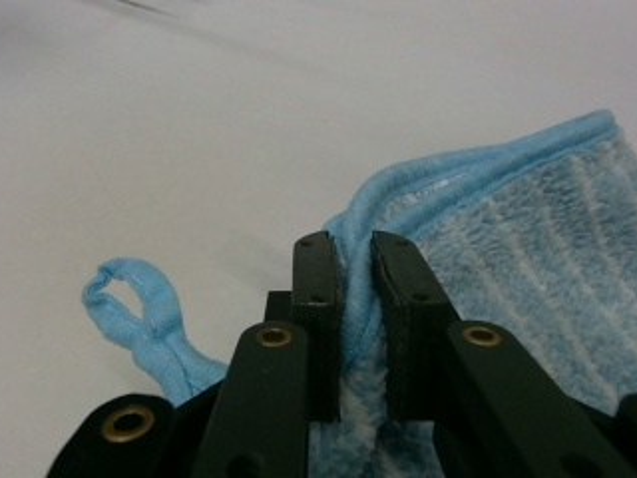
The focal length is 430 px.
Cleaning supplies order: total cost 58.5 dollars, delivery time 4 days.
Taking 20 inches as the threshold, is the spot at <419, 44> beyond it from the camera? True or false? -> false
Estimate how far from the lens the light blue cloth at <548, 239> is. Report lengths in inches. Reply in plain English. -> About 5.6 inches.
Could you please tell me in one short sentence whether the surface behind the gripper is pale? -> Yes, the surface is pale.
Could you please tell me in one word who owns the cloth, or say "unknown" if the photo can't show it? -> Unknown
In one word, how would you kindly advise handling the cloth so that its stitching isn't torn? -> Gently
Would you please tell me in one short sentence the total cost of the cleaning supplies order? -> The total cost is 58.5 dollars.
